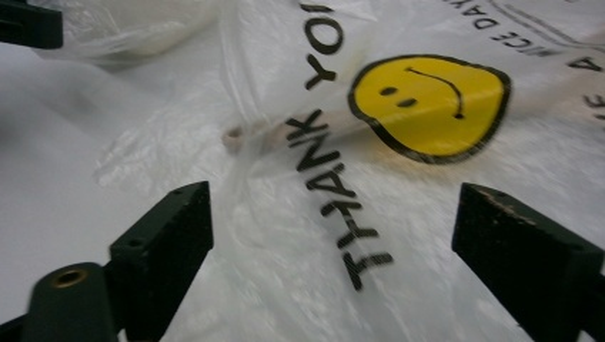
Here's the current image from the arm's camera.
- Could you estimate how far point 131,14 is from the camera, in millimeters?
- approximately 246 millimetres
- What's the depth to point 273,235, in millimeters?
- approximately 174 millimetres
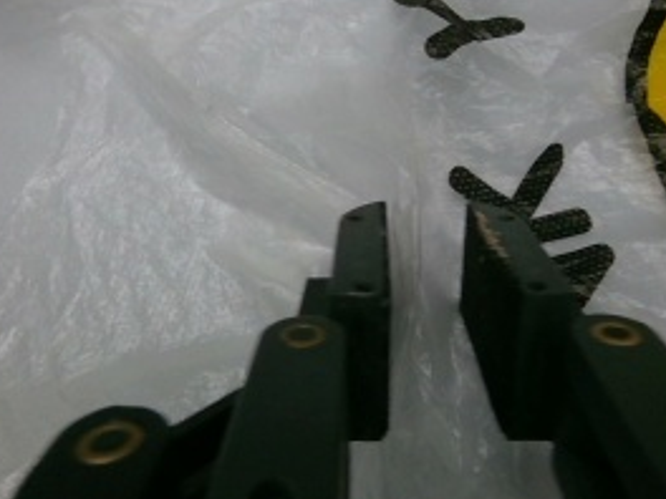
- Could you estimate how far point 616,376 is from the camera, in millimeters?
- approximately 63 millimetres
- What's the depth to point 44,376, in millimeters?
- approximately 99 millimetres
